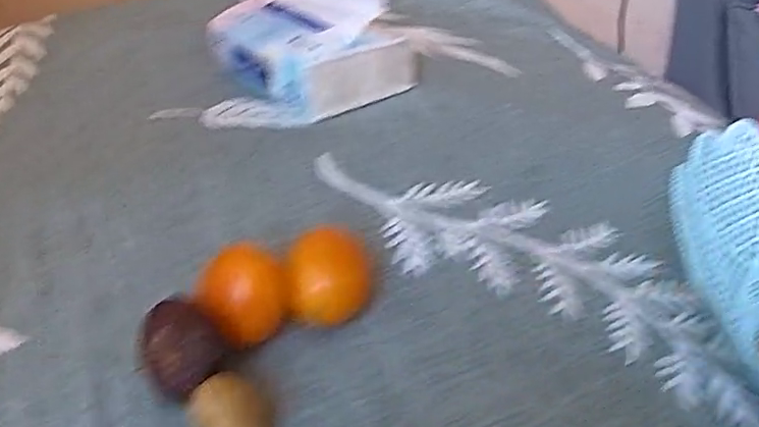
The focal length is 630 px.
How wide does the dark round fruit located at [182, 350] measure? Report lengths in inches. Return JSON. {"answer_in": 1.3}
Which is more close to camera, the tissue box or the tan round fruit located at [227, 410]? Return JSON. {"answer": "tan round fruit"}
